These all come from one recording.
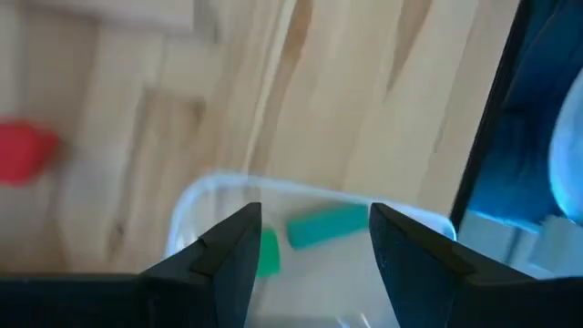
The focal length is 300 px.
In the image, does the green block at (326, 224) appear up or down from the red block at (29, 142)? Down.
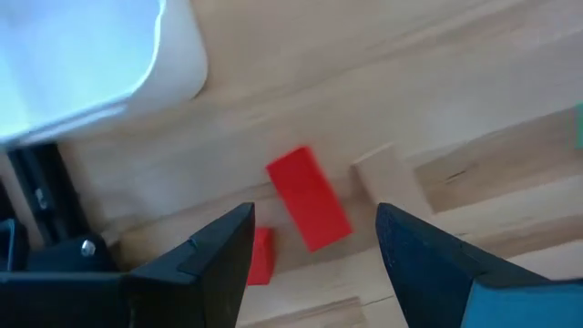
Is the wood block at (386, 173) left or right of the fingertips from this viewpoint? Right.
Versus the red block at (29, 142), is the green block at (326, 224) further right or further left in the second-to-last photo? Right.
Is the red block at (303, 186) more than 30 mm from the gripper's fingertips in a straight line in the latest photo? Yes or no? Yes.
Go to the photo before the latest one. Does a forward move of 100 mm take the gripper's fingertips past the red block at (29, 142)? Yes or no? Yes.
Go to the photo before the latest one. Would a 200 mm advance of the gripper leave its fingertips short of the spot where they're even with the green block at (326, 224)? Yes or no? No.
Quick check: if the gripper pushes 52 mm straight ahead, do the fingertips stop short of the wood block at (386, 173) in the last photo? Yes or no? Yes.
